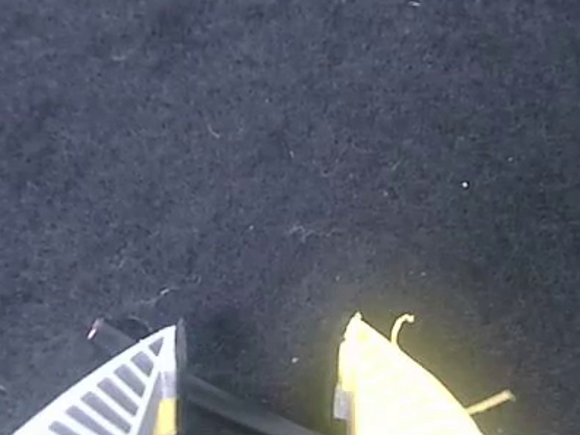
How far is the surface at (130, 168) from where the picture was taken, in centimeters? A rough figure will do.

Approximately 13 cm.

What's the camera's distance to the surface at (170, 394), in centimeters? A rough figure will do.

Approximately 11 cm.

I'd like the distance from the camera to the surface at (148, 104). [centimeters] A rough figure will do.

Approximately 13 cm.

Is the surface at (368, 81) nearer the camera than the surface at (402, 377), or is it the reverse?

The surface at (402, 377).

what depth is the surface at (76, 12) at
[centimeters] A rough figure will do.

Approximately 12 cm.

